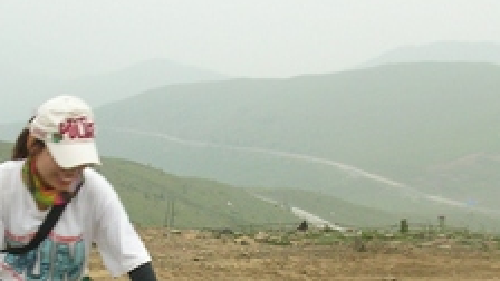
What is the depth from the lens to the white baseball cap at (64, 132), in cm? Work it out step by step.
Edge pixels: (64, 94), (64, 169)
Real size parallel to the image plane ≈ 22.3 cm
Apparent size = 169 − 94 = 75 px
Focal length ≈ 1350 px
Distance from the camera = focal length × real size ÷ apparent size = 1350 × 22.3 ÷ 75 = 401.4 cm
